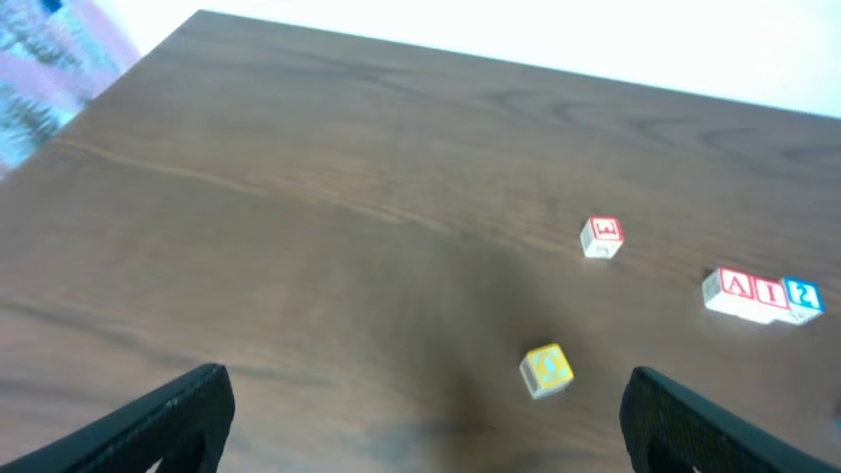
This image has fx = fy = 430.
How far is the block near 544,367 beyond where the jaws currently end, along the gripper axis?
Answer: Around 7.6 inches to go.
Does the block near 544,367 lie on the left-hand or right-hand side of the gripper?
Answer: Hmm, right.
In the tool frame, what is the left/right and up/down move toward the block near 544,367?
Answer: You'd move 3.9 inches right and 6.8 inches down.
